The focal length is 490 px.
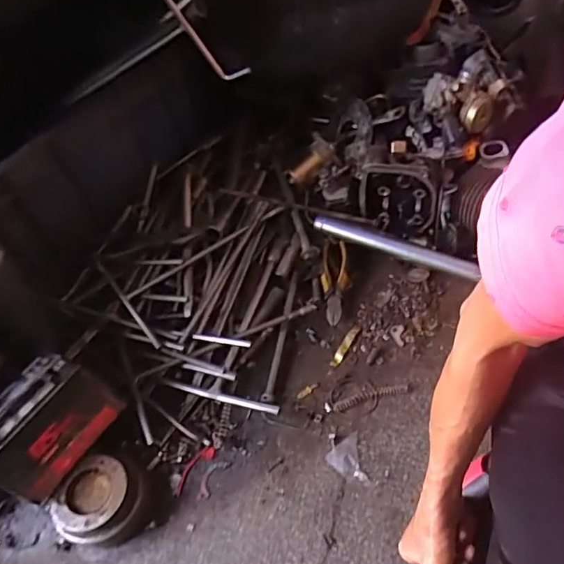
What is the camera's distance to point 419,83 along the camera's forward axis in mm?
816

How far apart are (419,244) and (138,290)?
42.1 cm

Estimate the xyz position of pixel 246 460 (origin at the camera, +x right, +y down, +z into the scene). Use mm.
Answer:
(-45, 235, 633)

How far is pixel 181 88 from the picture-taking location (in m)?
0.831

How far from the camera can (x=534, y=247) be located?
0.189 metres

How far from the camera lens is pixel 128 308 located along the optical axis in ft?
2.350

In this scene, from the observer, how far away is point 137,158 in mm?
829

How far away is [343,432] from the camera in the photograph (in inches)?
24.99

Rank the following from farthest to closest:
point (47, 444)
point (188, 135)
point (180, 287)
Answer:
1. point (188, 135)
2. point (180, 287)
3. point (47, 444)

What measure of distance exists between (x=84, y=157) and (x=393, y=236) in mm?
462

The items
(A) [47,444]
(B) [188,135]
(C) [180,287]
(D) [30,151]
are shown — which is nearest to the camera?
(A) [47,444]

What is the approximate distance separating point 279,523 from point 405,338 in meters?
0.306

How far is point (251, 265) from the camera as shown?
78.8cm

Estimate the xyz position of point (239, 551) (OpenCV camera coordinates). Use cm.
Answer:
(-5.1, 32.4, 56.8)

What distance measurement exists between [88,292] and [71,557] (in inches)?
14.13

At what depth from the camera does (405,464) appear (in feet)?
1.949

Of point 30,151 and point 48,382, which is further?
point 30,151

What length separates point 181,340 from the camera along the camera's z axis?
70.6 cm

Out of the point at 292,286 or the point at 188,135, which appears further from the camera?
the point at 188,135

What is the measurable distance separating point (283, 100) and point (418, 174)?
29.1 cm

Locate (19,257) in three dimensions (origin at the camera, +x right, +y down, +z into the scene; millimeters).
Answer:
(-342, -27, 705)

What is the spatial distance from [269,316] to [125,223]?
0.267 m

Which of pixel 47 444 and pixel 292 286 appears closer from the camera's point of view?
pixel 47 444
